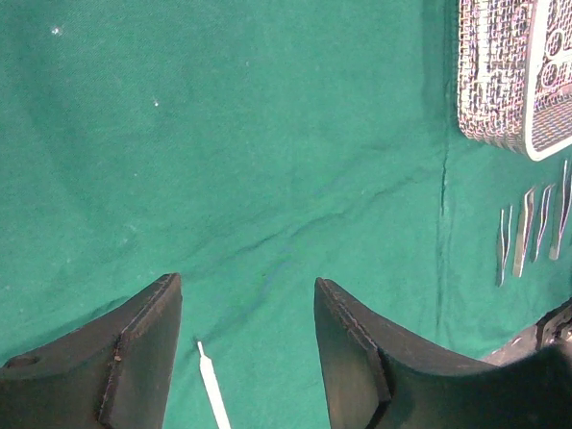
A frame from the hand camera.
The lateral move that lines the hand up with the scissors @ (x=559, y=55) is 29.9 cm right.
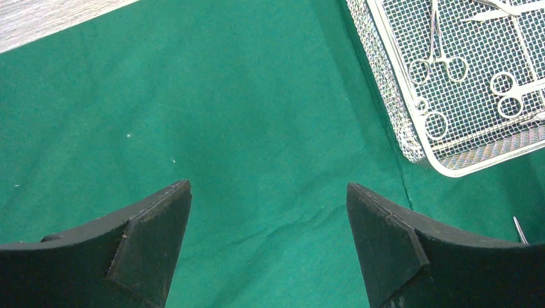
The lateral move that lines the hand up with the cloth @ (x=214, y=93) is 6.3 cm left.
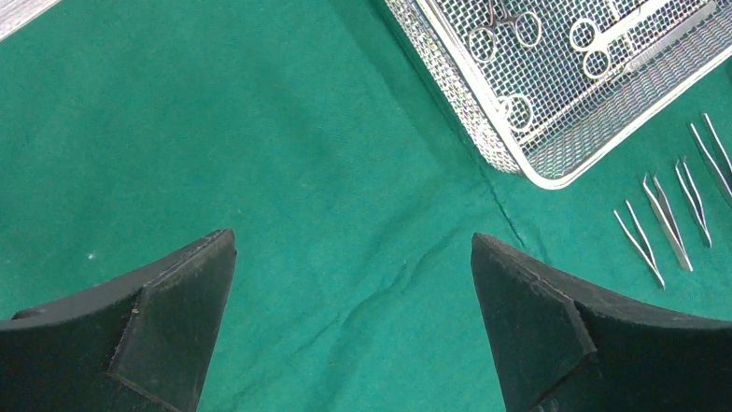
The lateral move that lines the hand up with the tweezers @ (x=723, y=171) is 35.8 cm right.
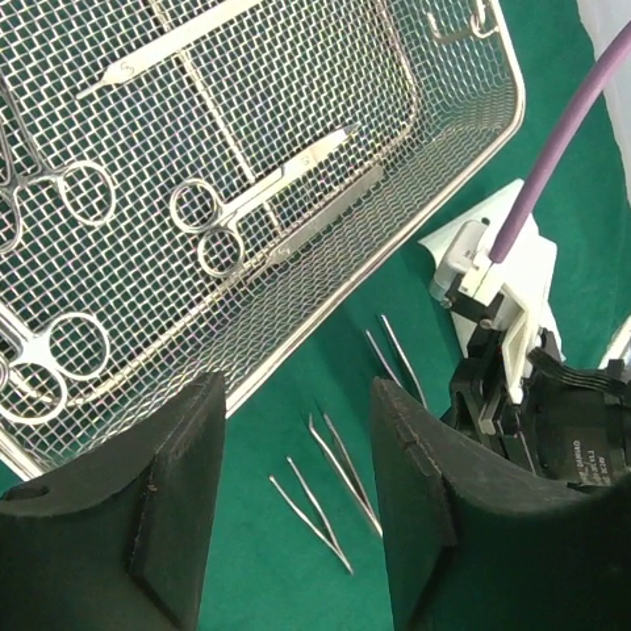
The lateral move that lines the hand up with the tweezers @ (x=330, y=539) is 1.9 cm right.
